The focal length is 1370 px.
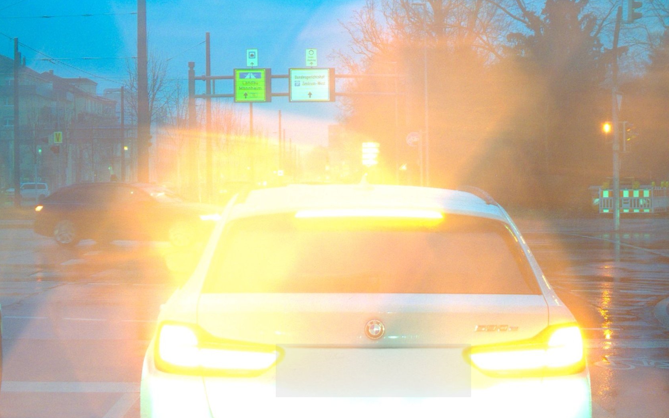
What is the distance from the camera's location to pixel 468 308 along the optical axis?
16.2 feet

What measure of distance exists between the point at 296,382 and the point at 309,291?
1.08 feet

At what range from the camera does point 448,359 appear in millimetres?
4911

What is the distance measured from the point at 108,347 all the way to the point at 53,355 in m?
0.22

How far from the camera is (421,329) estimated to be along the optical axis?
4.92 m

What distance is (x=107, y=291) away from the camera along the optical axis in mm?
4947

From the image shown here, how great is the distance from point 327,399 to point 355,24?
64.8 metres

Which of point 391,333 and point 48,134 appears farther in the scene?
point 48,134

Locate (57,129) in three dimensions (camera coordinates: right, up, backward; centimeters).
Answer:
(-985, 280, -4870)

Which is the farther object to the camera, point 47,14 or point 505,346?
point 47,14

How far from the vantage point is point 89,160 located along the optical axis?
160 feet

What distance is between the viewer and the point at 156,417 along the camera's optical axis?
496 cm

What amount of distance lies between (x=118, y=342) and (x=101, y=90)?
44875 mm

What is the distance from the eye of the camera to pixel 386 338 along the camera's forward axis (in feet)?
16.1

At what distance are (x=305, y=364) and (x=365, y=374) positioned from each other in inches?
8.7

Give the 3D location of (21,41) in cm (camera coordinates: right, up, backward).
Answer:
(-1107, 588, -4831)

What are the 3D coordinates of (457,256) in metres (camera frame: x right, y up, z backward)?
(0.44, -0.17, -4.95)

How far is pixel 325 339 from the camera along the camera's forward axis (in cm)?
491

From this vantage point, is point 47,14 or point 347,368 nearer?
point 347,368

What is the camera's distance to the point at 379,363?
492 cm

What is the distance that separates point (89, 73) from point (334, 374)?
44956 millimetres
